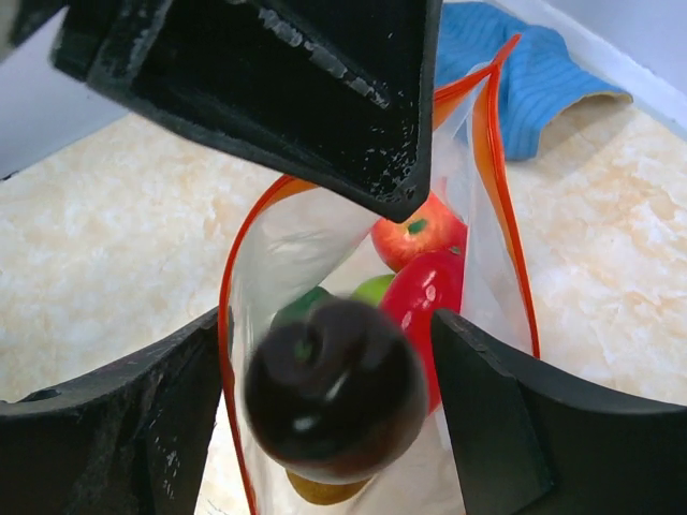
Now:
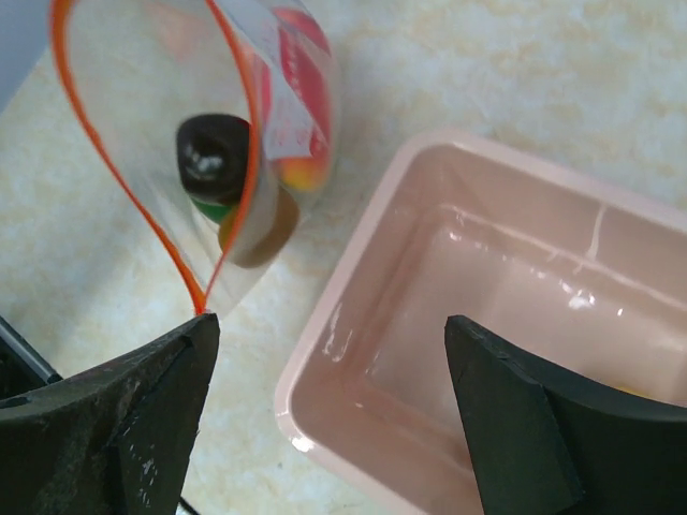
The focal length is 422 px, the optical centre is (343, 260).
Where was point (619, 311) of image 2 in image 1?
out of view
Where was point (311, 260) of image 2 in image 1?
hidden
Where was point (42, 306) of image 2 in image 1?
[27, 355]
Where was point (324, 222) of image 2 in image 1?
hidden
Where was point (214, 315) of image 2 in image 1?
on the gripper
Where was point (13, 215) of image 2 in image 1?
[50, 239]
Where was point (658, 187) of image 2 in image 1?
out of view
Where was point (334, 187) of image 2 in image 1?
hidden
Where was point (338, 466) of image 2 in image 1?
out of view
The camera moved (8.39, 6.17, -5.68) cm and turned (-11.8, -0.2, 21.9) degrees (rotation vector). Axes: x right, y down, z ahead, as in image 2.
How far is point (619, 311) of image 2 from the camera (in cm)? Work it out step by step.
Match in image 1: out of view, so can't triangulate
Estimated depth ≈ 34.8 cm
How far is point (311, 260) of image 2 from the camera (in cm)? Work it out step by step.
Match in image 1: hidden, so can't triangulate
Estimated depth ≈ 41.4 cm
